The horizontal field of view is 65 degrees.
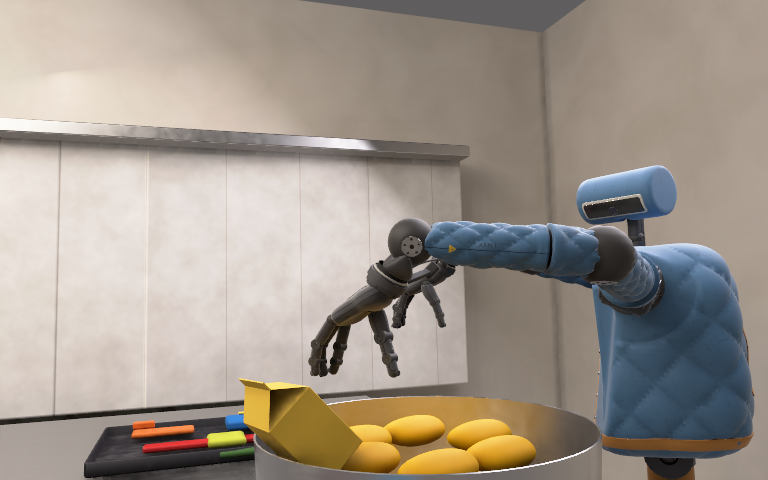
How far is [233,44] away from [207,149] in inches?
21.23

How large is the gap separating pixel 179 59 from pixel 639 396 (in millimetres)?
2205

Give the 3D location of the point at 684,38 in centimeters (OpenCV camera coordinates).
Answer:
(113.0, -75.7, 225.3)

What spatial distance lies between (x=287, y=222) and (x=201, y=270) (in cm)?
39.3

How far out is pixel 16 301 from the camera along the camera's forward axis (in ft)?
7.05

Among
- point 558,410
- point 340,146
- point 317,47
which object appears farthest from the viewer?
point 317,47

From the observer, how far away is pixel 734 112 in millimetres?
2047

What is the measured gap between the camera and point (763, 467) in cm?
193.9

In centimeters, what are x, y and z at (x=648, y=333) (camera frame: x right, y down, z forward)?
(54.5, 19.3, 123.5)

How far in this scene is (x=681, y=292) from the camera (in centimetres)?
121.4

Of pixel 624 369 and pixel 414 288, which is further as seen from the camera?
pixel 414 288

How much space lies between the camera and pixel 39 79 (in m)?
2.37

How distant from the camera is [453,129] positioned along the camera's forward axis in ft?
9.61

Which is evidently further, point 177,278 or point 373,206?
point 373,206

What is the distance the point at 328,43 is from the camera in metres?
2.77

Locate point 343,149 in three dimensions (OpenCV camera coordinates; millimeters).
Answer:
(-168, -376, 2491)

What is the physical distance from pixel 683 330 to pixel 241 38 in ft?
7.13

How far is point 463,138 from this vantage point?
2942mm

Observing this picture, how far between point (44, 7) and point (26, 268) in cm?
106.1

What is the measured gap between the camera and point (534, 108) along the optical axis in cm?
308.9

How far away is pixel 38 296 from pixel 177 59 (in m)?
1.10

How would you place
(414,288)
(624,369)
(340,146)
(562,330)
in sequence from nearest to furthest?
(624,369), (414,288), (340,146), (562,330)

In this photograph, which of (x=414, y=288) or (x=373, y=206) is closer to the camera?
(x=414, y=288)
